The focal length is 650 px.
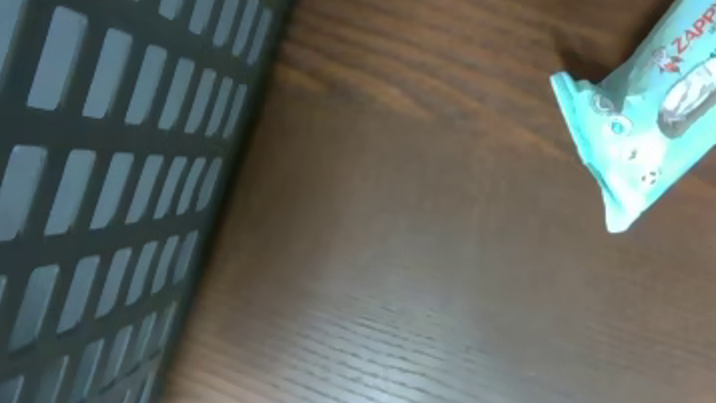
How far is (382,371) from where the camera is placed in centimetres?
35.1

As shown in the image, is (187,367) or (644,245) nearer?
(644,245)

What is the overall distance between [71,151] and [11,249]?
0.031m

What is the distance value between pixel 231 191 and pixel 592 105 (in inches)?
7.79

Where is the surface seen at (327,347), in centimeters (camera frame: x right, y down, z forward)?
(-1.5, 8.0, 35.8)

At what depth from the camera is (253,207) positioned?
368mm

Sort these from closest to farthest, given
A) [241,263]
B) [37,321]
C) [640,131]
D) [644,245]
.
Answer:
[37,321]
[640,131]
[644,245]
[241,263]

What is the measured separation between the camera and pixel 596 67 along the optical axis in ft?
1.062

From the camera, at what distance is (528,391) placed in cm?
33.3

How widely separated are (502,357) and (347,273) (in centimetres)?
9.4

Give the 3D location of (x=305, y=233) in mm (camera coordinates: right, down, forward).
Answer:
(-27, 18, 361)

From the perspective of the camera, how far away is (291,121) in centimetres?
36.3

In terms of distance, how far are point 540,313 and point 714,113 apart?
0.132 meters

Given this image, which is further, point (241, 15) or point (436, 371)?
point (436, 371)

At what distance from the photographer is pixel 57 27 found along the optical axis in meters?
0.175

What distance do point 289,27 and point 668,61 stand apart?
0.645 ft

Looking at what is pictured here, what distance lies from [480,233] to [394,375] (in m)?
0.090

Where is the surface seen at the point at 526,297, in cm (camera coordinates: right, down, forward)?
(8.9, 5.1, 33.3)

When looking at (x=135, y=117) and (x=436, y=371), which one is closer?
(x=135, y=117)

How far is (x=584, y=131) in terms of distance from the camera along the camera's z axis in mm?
293

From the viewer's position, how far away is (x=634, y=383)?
0.320 m

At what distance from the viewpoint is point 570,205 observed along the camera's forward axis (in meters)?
0.327

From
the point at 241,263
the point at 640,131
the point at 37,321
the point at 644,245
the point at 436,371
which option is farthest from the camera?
the point at 241,263
